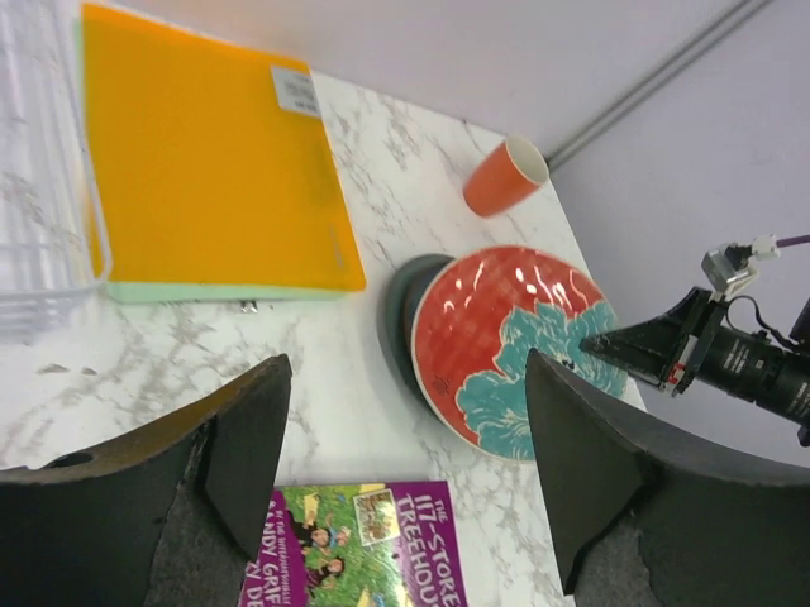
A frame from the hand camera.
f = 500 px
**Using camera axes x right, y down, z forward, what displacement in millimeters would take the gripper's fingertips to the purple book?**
-52, 166, 231

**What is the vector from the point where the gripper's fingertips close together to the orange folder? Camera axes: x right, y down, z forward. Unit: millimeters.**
-183, -140, 319

